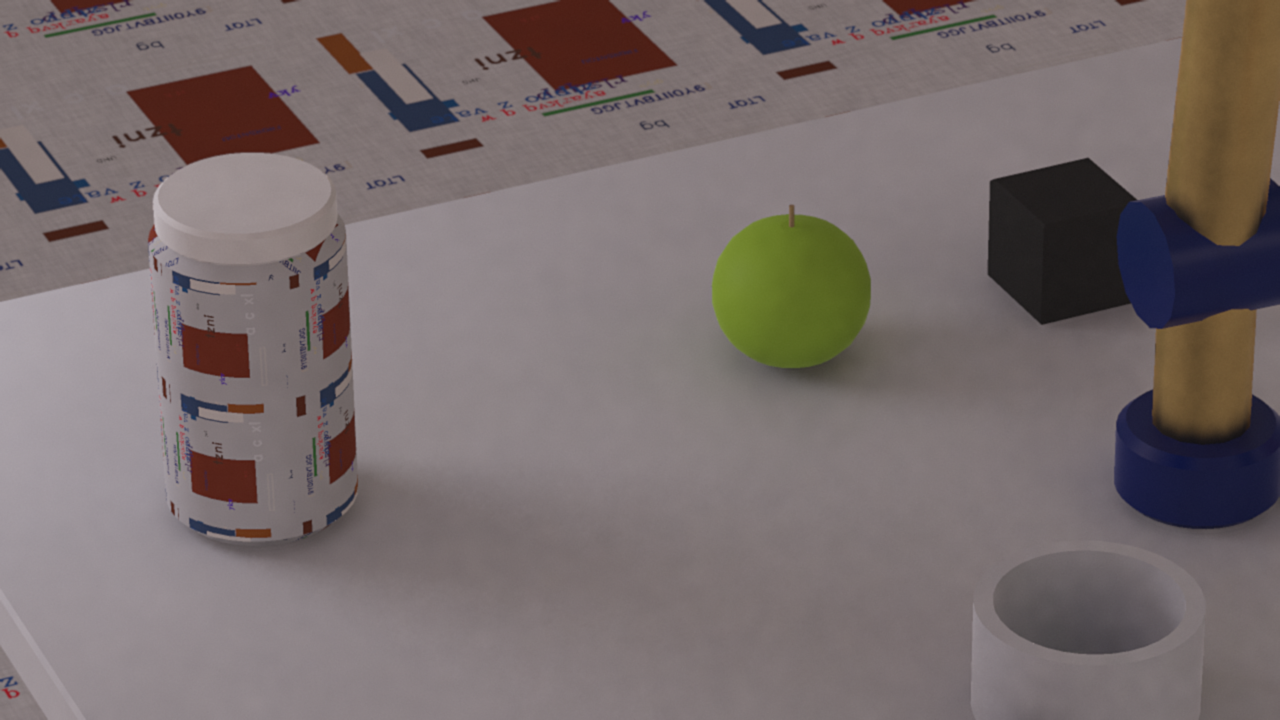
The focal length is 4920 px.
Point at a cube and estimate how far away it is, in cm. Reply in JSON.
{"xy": [1057, 239], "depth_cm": 220.6}
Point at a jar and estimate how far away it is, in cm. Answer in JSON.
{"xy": [253, 348], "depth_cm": 201.6}
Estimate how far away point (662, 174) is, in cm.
235.8
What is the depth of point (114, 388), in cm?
218.7
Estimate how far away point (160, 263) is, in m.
2.017
